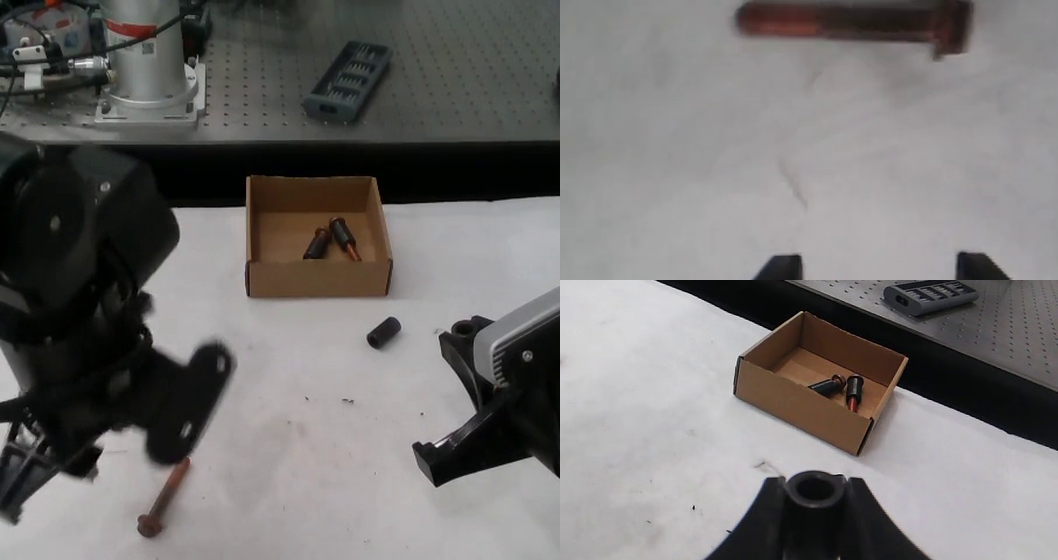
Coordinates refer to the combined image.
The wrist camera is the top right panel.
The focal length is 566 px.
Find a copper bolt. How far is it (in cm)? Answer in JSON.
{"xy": [852, 17], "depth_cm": 18.6}
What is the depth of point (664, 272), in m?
0.25
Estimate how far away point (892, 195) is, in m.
0.22
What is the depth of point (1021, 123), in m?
0.20
